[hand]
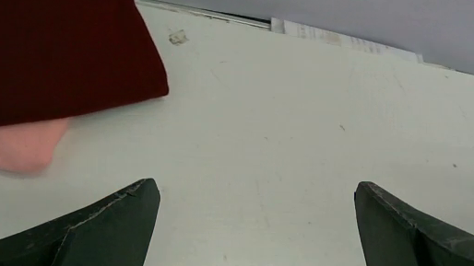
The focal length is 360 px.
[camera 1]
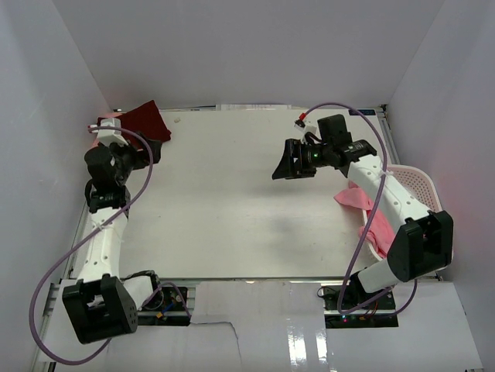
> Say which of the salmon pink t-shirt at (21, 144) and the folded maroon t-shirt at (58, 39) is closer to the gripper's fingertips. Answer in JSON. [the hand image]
{"result": "salmon pink t-shirt"}
